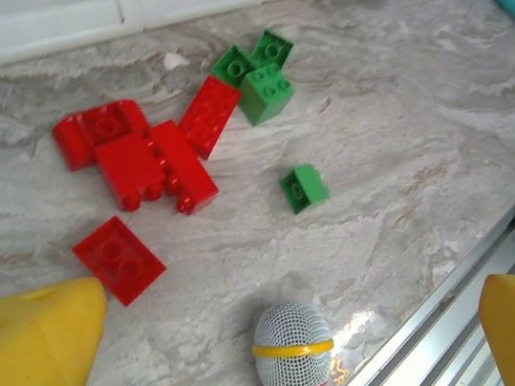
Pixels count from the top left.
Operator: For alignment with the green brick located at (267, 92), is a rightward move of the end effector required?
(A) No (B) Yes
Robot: (A)
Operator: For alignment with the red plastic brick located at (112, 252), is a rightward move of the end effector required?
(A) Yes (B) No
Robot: (B)
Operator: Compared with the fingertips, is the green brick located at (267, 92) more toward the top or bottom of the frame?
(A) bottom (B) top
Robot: (B)
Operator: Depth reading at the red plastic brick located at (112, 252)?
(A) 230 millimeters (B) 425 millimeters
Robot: (A)
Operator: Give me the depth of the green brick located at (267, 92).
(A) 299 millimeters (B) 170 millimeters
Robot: (A)
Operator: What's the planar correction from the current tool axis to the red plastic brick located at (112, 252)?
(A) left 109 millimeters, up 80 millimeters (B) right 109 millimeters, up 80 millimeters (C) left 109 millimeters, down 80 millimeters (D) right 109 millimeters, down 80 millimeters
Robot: (C)
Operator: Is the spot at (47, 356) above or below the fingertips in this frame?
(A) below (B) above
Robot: (A)
